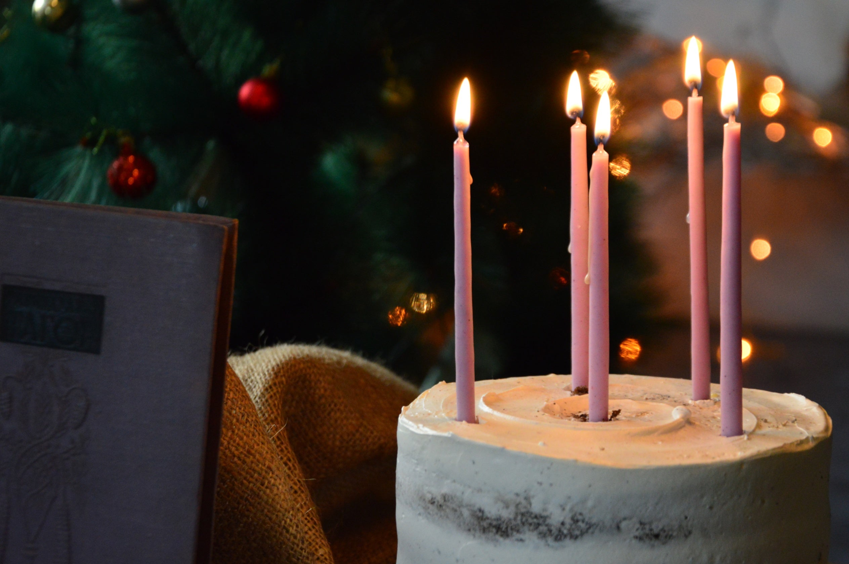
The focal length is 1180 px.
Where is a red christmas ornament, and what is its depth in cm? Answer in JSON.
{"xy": [131, 174], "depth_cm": 106.8}
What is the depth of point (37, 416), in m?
0.73
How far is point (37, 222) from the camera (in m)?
0.73
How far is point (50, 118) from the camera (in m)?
1.15
